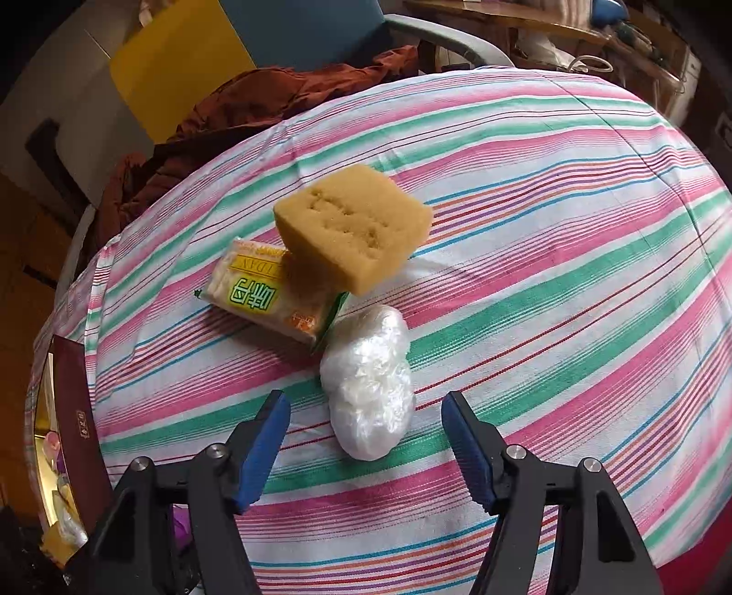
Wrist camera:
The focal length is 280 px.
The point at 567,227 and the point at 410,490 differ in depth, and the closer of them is the point at 410,490.
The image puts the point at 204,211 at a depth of 22.7 centimetres.
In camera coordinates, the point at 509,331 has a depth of 13.1 centimetres.
